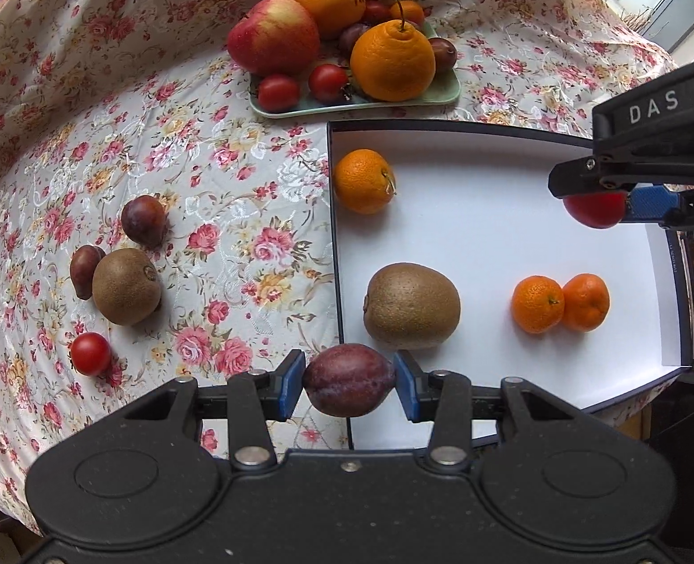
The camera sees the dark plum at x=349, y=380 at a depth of 13 centimetres.
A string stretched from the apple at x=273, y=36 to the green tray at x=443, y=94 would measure 15 centimetres.
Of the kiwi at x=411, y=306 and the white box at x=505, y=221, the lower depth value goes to the kiwi.
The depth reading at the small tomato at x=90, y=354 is 19 centimetres.
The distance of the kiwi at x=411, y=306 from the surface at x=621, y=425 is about 27 centimetres.
